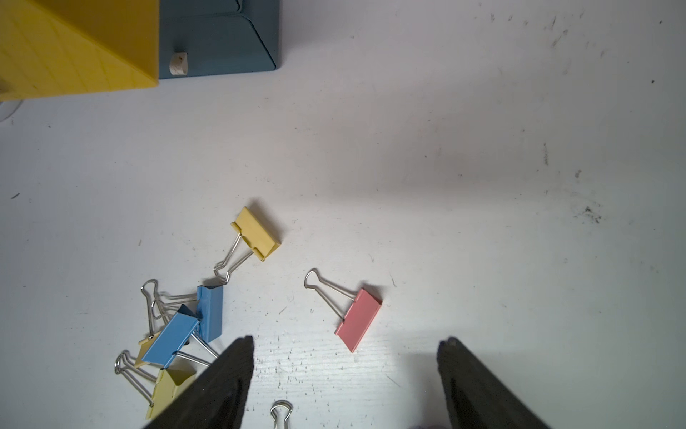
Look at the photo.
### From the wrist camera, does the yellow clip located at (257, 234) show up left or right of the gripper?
left

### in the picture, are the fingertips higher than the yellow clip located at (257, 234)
no

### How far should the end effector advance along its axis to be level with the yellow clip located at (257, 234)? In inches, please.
about 6.0 inches

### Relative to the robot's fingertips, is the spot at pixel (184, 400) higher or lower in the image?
lower

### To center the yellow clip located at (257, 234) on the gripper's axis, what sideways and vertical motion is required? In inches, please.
3.6 inches left / 1.7 inches down

